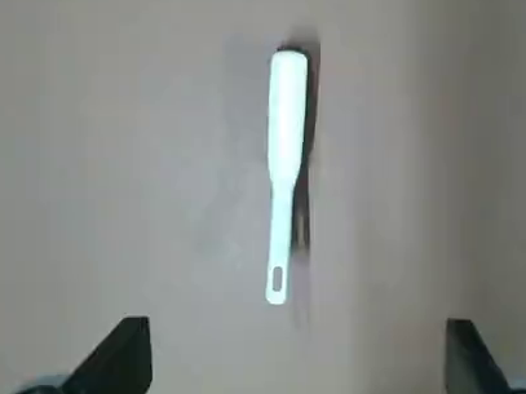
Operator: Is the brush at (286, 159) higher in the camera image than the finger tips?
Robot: yes
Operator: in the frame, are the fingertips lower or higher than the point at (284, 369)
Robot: higher
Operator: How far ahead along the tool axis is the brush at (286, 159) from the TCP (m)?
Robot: 0.413 m
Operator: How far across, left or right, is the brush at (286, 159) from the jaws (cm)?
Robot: 4.6 cm to the left
